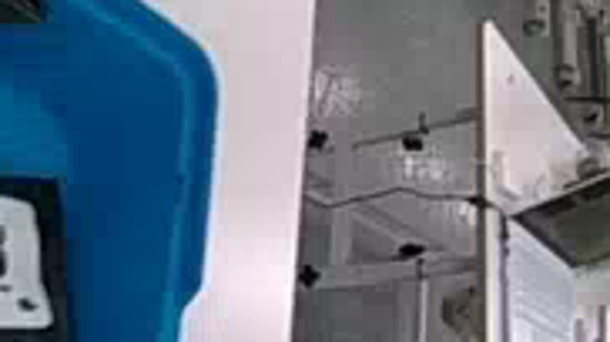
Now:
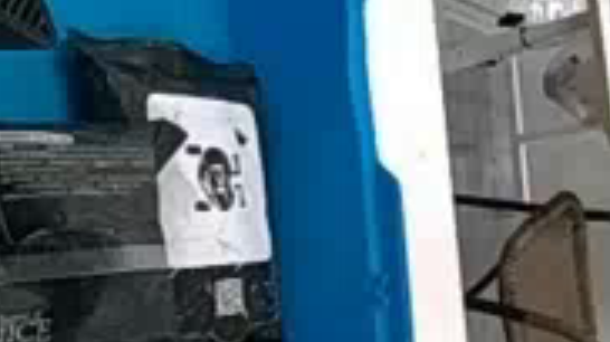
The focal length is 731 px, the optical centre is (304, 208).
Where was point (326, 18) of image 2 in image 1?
[142, 323]
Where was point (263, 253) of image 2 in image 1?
out of view
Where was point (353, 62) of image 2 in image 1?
out of view
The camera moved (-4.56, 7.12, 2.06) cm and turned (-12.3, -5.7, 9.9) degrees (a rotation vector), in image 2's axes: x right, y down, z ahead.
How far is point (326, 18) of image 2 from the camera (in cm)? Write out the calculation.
Same point in image 1: (142, 323)
Lens distortion: small
Corrected for the turn = (142, 323) rotated by (12.3, 5.7, -9.9) degrees = (227, 184)
Shift in y = 184 - 18 = 166 px
Pixels from centre = 184 - 208 = -24 px
Depth = (focal length × move down - pixels from centre × move ahead) / shift = (731 × 7.12 - (-24) × 2.06) / 166 = (5204.72 - (-49.44)) / 166 = 5254.16 / 166 = 31.7 cm
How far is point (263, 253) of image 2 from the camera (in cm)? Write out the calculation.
Same point in image 1: out of view, so can't triangulate
Estimated depth ≈ 29.3 cm
